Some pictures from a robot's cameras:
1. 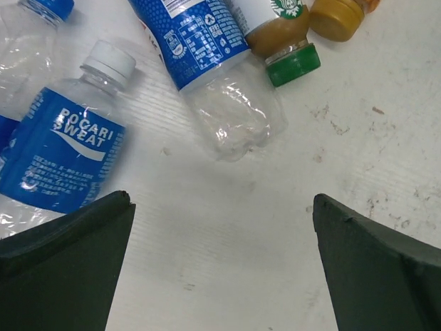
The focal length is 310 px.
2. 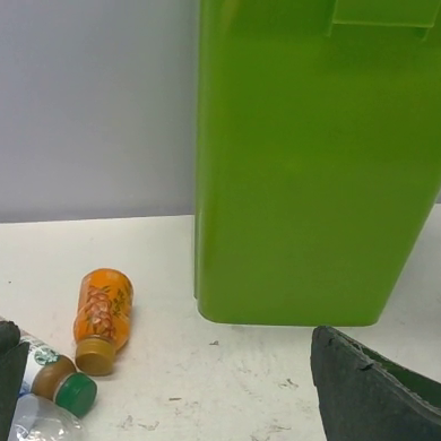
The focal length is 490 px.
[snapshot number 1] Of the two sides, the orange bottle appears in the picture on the right.
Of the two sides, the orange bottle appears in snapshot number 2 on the left.
